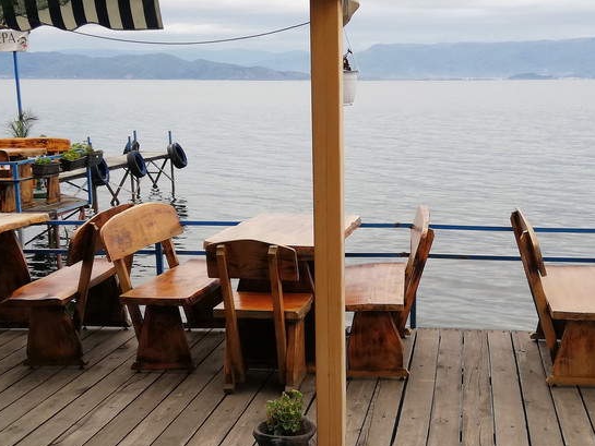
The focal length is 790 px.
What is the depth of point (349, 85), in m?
5.44
